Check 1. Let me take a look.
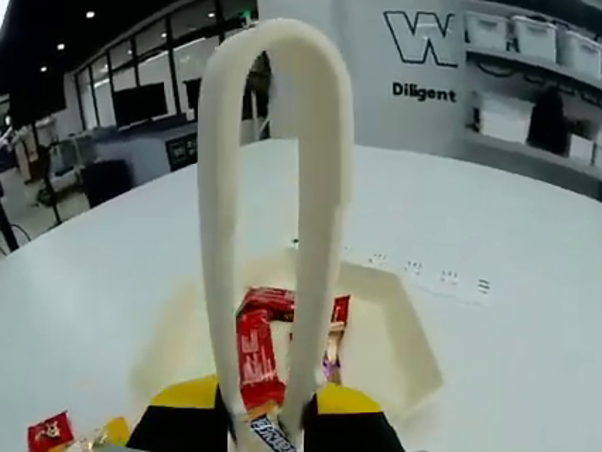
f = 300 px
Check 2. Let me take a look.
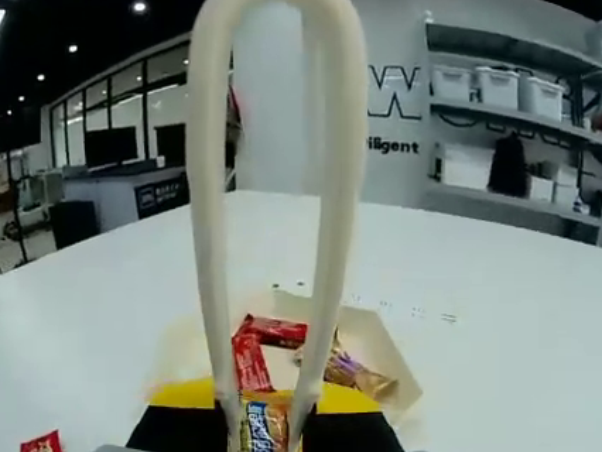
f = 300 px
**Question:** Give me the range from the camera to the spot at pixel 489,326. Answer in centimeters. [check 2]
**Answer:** 30.0

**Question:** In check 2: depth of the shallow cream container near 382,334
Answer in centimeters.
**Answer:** 25.2

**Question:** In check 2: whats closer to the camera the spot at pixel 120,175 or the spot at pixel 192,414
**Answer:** spot at pixel 192,414

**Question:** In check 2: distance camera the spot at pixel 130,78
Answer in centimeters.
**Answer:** 362.7

